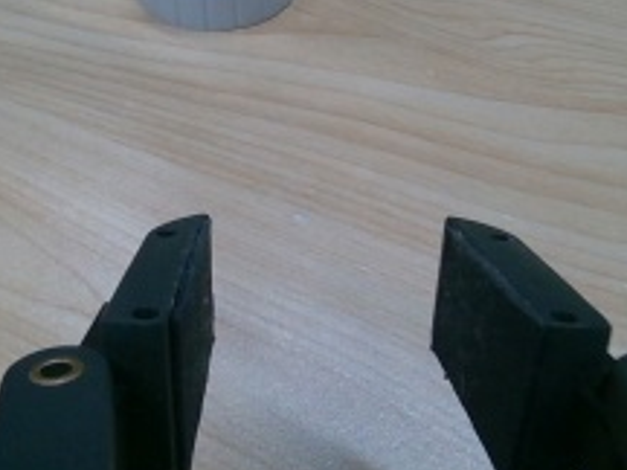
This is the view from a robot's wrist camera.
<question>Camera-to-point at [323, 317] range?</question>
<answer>5.8 in</answer>
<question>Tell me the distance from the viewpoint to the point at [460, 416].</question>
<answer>5.3 in</answer>
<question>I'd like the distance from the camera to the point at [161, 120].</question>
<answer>7.4 in</answer>
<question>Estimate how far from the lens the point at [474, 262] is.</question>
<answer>3.6 in</answer>
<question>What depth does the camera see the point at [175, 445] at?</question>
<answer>3.0 in</answer>
